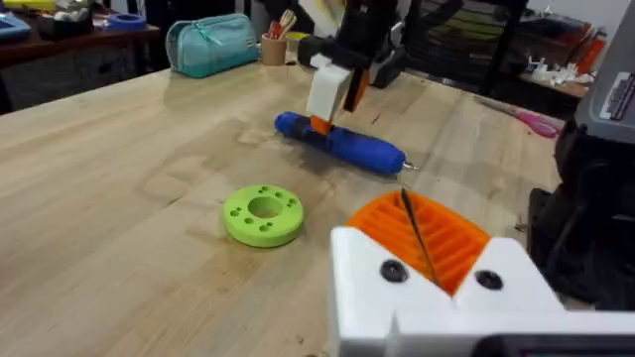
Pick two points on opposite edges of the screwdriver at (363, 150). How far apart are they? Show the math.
Real span ~ 23.3 cm
Edge pixels: (275, 121), (415, 168)
Span in the image = sqrt((415 - 275)**2 + (168 - 121)**2) = 148 px
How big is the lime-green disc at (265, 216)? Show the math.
Real span ~ 8.6 cm
Edge pixels: (223, 216), (303, 216)
Span in the image = 303 - 223 = 80 px
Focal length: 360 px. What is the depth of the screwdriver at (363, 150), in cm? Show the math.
Distance from the camera = focal length * real span / span in the image = 360 * 23.3 / 148 = 56.7 cm
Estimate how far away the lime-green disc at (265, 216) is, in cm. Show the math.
Distance from the camera = focal length * real span / span in the image = 360 * 8.6 / 80 = 38.7 cm
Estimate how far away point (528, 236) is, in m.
0.45
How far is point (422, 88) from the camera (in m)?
0.88
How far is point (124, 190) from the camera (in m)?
0.43
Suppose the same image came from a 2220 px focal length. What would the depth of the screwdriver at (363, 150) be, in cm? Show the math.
Distance from the camera = focal length * real span / span in the image = 2220 * 23.3 / 148 = 349.5 cm
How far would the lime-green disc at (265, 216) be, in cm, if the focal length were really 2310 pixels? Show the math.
Distance from the camera = focal length * real span / span in the image = 2310 * 8.6 / 80 = 248.3 cm
